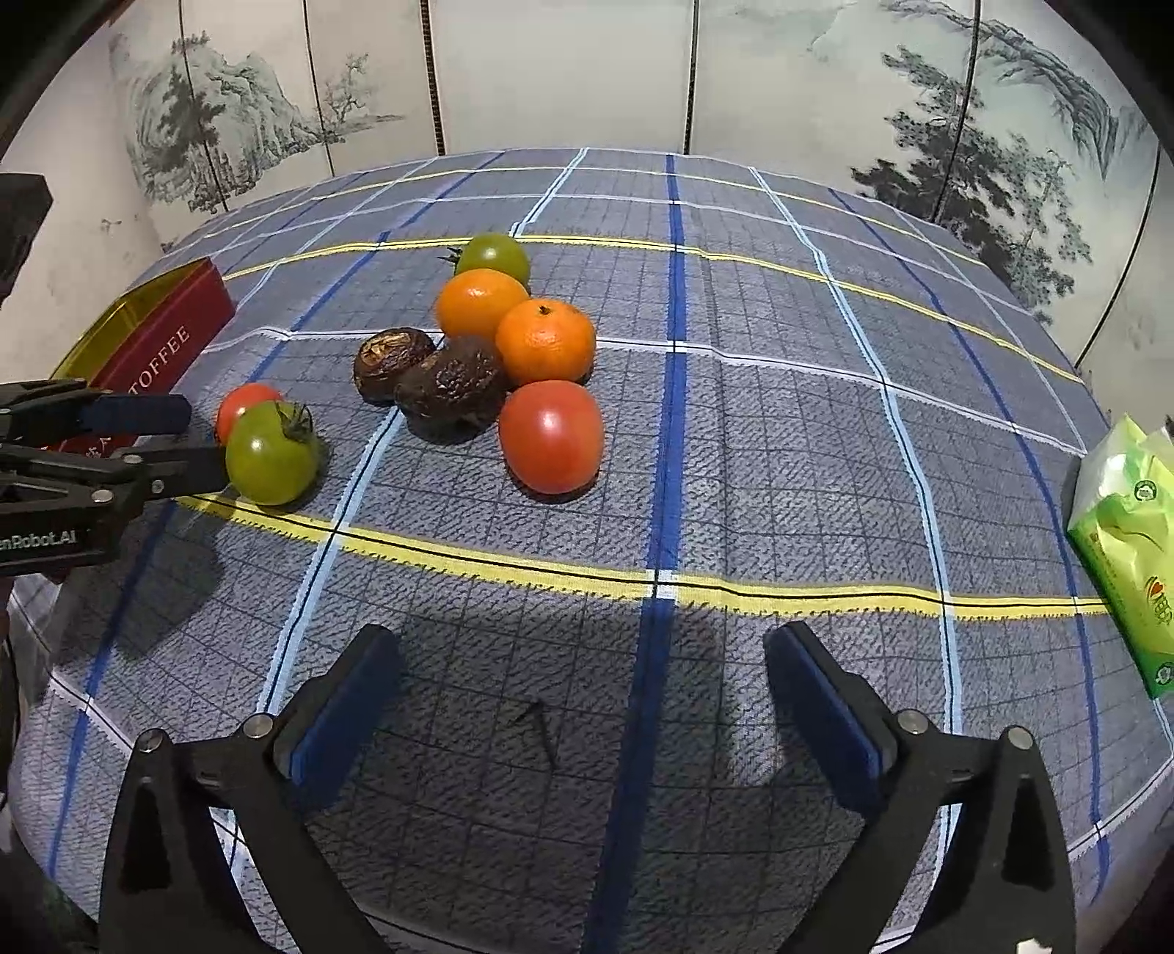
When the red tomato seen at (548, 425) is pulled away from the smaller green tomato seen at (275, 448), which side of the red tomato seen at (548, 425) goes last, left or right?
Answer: left
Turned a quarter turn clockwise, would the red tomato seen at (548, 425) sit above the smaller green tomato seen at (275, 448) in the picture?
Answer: no
